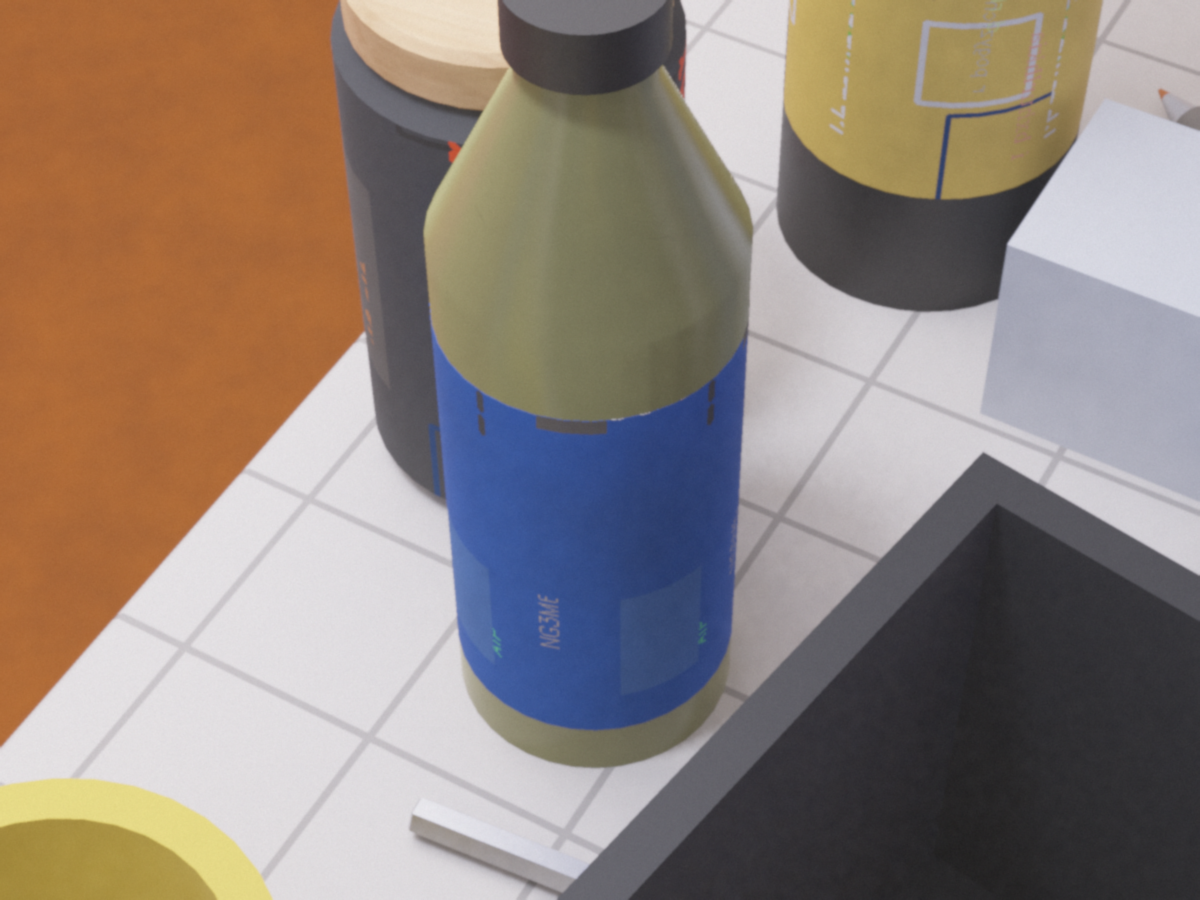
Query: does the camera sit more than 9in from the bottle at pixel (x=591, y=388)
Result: Yes.
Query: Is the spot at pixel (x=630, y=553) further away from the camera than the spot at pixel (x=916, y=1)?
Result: No.
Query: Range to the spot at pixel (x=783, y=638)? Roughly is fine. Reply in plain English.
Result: About 22in.
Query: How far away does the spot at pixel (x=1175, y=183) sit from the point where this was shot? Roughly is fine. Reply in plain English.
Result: I'd say 23in.
